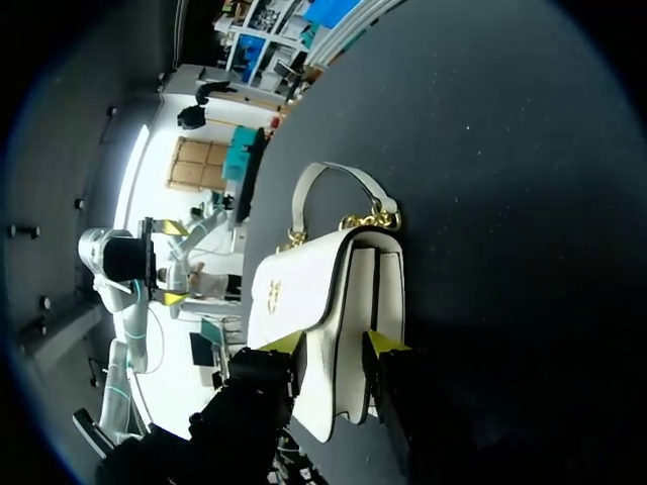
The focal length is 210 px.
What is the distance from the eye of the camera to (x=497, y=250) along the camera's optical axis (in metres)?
0.08

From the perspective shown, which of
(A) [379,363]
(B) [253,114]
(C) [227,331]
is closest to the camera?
(A) [379,363]

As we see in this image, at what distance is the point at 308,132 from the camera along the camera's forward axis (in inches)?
13.12

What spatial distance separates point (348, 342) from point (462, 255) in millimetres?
77

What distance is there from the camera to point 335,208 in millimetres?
221

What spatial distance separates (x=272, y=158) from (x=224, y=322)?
188.9 centimetres

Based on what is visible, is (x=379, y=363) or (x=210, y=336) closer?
(x=379, y=363)

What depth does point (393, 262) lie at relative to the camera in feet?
0.43

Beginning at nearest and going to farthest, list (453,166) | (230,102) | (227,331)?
(453,166), (227,331), (230,102)

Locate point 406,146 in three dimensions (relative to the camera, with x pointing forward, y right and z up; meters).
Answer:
(0.143, 0.054, 0.080)

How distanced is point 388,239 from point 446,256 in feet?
0.12

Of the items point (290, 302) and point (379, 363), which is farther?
point (290, 302)

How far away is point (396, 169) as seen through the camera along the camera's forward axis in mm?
151

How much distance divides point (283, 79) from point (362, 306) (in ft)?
12.49

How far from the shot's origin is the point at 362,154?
0.19 m

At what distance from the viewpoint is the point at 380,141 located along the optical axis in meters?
0.17

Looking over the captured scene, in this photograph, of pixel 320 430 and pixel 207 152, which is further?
pixel 207 152

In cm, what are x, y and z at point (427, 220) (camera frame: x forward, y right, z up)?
(12.4, 5.7, 1.9)

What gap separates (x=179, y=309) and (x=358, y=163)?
178.8 centimetres

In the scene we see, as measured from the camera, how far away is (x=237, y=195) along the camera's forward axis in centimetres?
138.9

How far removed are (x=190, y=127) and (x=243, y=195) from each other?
2035 mm

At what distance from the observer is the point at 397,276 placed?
12.8cm

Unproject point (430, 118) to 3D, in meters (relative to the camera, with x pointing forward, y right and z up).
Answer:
(0.123, 0.069, 0.097)
